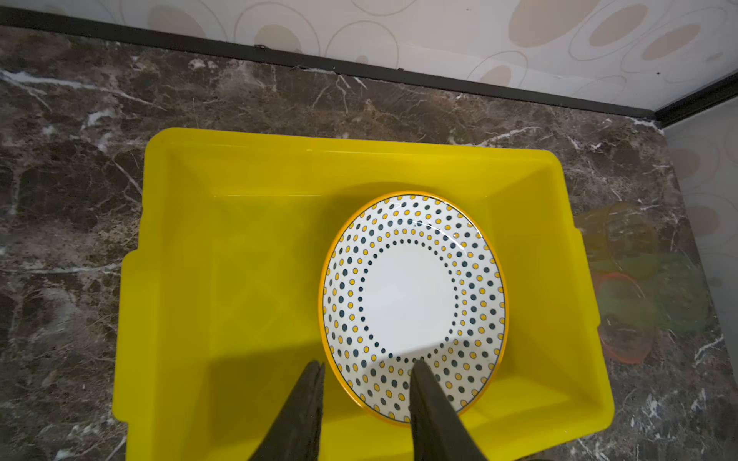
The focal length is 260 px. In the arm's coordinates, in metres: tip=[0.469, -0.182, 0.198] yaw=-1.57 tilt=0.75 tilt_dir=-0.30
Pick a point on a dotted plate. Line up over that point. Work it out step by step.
Dotted plate: pixel (411, 295)
Where the gripper would land: (322, 336)
Offset right in the image ≈ 0.097 m
Offset up in the image ≈ 0.031 m
Image right, in the arm's axes = (cos(yaw), sin(yaw)) = (cos(-1.57), sin(-1.57)) = (0.001, -1.000)
Image up, in the arm's axes = (-sin(yaw), cos(yaw)) = (1.000, 0.001)
Move = offset right × image right + offset up × image up = 0.097 × (0.001, -1.000) + 0.031 × (1.000, 0.001) = (0.031, -0.097) m
Target = tip + move = (0.469, -0.182) + (0.031, -0.097) = (0.500, -0.279) m
Length of the move = √(0.031² + (-0.097)²) = 0.102 m
Already lined up (within 0.02 m)? 0.102 ≥ 0.02, so no
